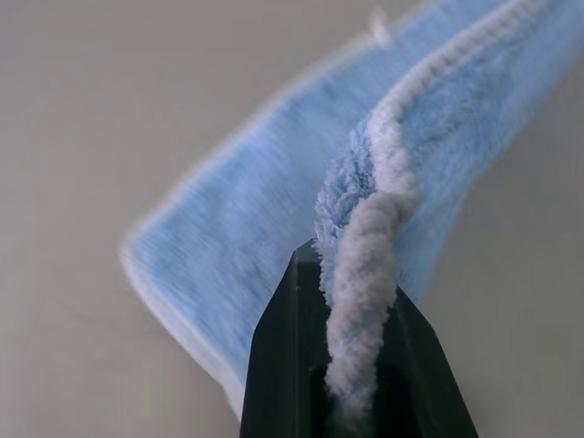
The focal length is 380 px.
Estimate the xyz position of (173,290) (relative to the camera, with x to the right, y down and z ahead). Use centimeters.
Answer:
(-3.9, 2.4, 12.3)

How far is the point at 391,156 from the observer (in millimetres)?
80

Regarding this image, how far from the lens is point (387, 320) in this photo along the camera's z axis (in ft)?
0.21

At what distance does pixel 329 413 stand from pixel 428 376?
0.02 meters

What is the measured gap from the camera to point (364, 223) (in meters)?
0.06

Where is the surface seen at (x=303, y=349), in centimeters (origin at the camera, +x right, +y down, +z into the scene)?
(0.2, 2.0, 5.8)

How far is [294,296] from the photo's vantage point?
6.6 centimetres

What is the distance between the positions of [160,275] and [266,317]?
71 millimetres

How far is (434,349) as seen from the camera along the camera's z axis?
0.204ft

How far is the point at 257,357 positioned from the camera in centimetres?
6.1

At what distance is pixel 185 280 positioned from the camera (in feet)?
0.40

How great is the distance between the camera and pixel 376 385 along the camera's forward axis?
0.06m

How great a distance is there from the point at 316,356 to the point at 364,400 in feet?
0.03

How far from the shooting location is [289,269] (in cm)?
7.4

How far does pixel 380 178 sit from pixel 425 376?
0.04m

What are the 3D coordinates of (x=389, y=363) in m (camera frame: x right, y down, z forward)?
(0.015, 0.023, 0.058)
